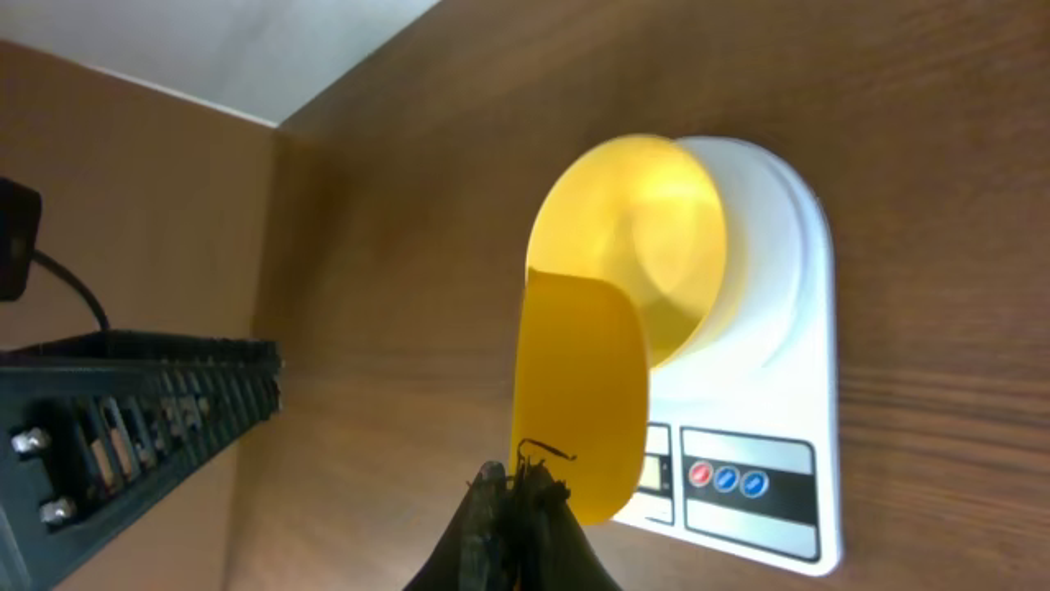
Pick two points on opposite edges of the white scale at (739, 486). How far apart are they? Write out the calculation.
Physical span: about 19.7 cm
Edges: (725, 551), (790, 167)
Span in pixels = sqrt((790 - 725)^2 + (551 - 167)^2) = 389 px
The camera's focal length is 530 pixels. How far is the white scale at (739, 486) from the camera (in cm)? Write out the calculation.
Depth = focal length * physical span / span in pixels = 530 * 19.7 / 389 = 26.8 cm
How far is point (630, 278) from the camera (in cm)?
30.2
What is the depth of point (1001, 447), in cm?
21.2
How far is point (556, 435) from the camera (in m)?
0.11
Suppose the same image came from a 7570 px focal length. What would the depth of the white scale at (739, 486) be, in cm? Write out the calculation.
Depth = focal length * physical span / span in pixels = 7570 * 19.7 / 389 = 383.4 cm
